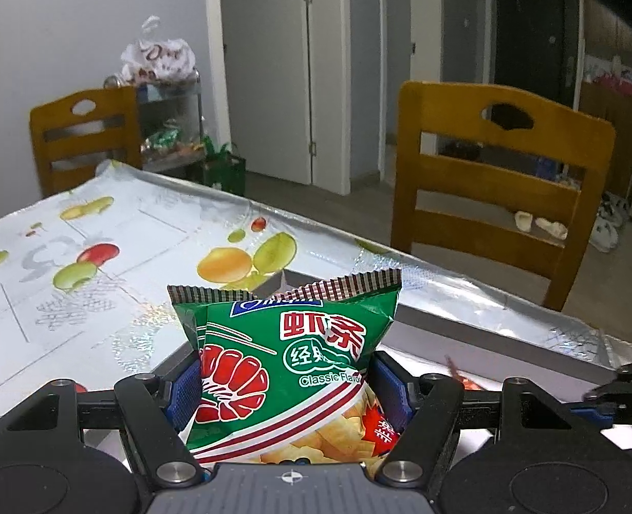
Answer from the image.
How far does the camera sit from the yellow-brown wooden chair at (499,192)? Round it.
Approx. 68 cm

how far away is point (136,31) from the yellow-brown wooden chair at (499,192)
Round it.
Approx. 137 cm

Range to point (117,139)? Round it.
Approx. 112 cm

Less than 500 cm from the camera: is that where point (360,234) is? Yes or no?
Yes

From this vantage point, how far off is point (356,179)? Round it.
Approx. 262 cm

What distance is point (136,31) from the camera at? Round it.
Approx. 117 cm

